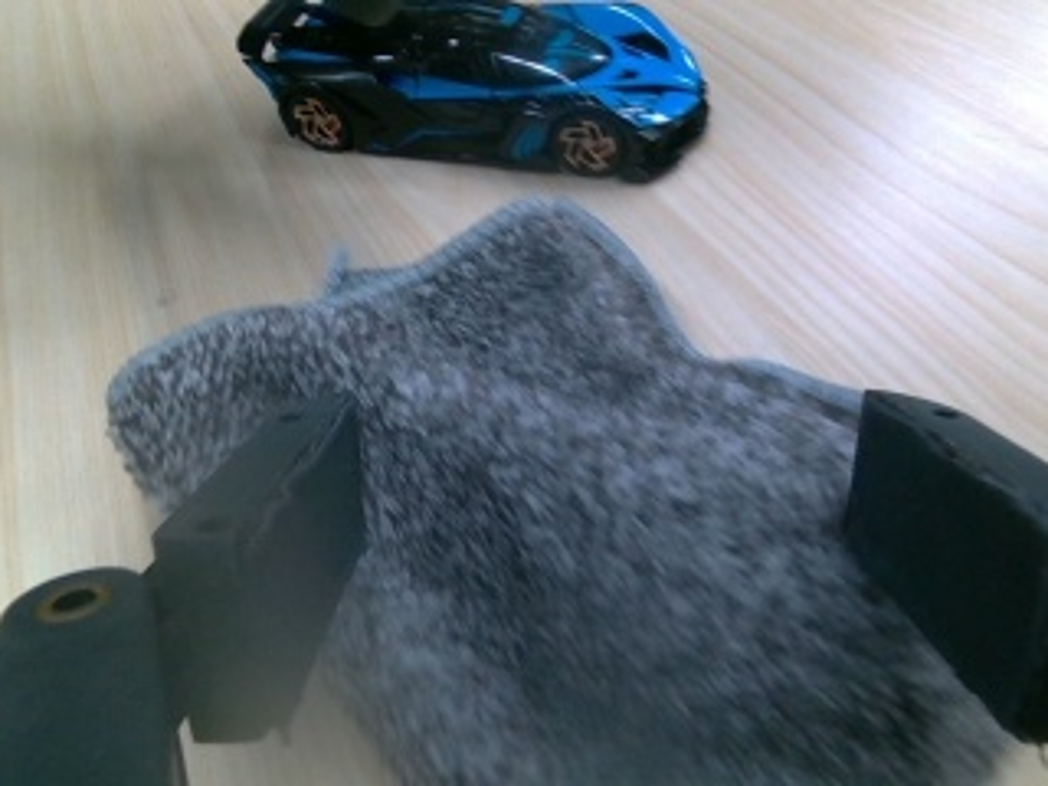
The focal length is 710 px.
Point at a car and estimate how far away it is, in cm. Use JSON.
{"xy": [555, 86], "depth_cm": 21.2}
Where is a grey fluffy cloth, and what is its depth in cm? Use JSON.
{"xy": [614, 623], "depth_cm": 8.6}
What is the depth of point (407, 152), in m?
0.23
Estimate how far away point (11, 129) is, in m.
0.27
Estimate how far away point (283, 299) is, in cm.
19.7
